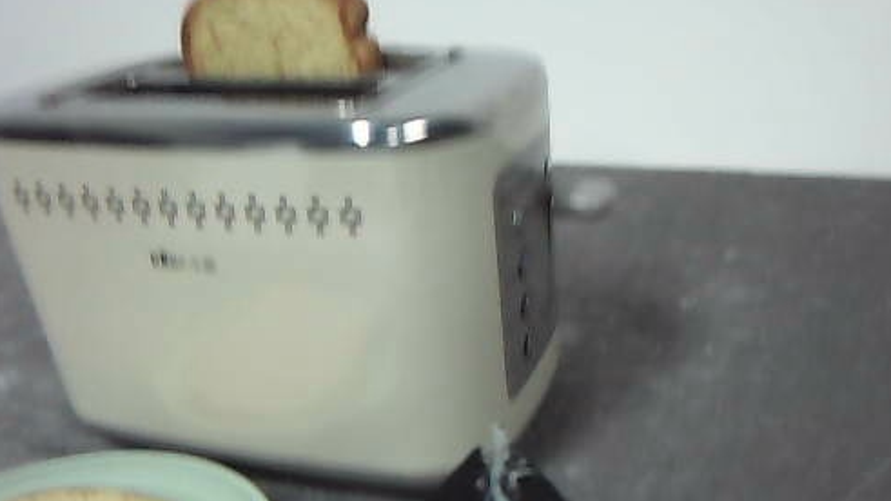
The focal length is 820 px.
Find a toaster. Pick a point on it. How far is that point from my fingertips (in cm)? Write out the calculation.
Where the fingertips would meet: pixel (496, 467), depth ≈ 13.4 cm
Toaster: pixel (287, 275), depth ≈ 32.4 cm
Ahead = object depth - fingertip depth = 32.4 - 13.4 = 19.0 cm
Right of the fingertips ≈ -8.3 cm
Down from the fingertips ≈ -4.0 cm
Total distance = √(ahead² + right² + down²) = √(19.0² + (-8.3)² + (-4.0)²) = 21.1 cm
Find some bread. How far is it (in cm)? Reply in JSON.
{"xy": [271, 22], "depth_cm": 38.9}
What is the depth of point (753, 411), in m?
0.42
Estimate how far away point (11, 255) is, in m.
0.69
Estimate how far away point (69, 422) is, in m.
0.46
